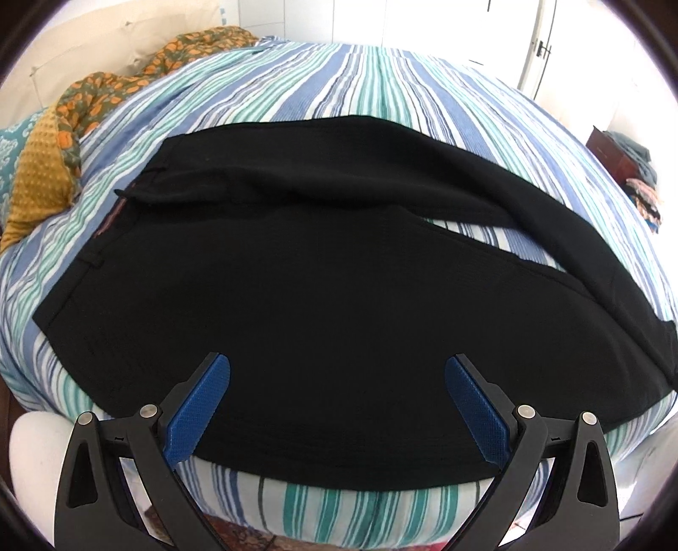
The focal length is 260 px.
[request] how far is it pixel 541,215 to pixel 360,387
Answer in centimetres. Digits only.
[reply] 27.9
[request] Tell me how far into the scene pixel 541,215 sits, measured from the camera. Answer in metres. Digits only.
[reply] 0.229
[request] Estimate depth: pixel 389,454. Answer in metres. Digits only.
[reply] 0.116
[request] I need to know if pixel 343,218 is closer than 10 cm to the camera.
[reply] nope
